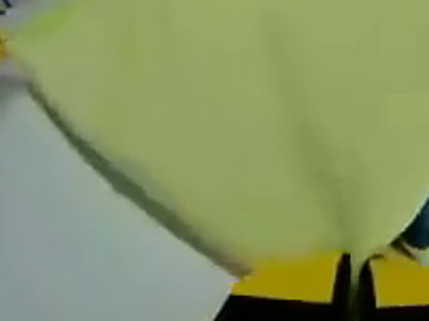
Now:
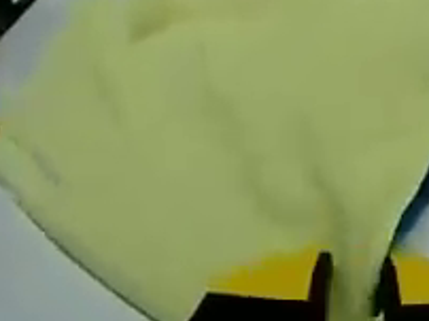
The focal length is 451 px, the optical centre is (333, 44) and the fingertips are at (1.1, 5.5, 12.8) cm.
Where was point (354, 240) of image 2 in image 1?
[399, 186]
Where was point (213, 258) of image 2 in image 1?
[252, 196]
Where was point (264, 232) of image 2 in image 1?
[306, 177]
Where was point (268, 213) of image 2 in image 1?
[313, 156]
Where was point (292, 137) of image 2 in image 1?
[348, 81]
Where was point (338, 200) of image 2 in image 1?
[387, 146]
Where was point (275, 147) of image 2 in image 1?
[328, 90]
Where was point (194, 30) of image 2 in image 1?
out of view
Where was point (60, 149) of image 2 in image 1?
[107, 77]
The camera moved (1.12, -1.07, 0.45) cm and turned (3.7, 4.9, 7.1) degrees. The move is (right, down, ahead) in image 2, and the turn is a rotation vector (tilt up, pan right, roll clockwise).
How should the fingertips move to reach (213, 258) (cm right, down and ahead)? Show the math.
In image 1: (252, 196)
Lens distortion: too large to triangulate
Depth ≈ 15.4 cm
Right of the camera ≈ -4.6 cm
Down from the camera ≈ 8.2 cm
Offset = (right, down, depth) − fingertips = (-4.6, 8.2, 15.4) − (1.1, 5.5, 12.8) = (-5.7, 2.7, 2.6) cm
Would closing now pinch that exact spot? no
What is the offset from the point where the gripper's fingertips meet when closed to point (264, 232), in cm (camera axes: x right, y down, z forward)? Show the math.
In image 1: (306, 177)
Lens distortion: too large to triangulate
Depth ≈ 15.3 cm
Right of the camera ≈ -2.5 cm
Down from the camera ≈ 6.9 cm
Offset = (right, down, depth) − fingertips = (-2.5, 6.9, 15.3) − (1.1, 5.5, 12.8) = (-3.6, 1.4, 2.5) cm
Would closing now pinch that exact spot? no
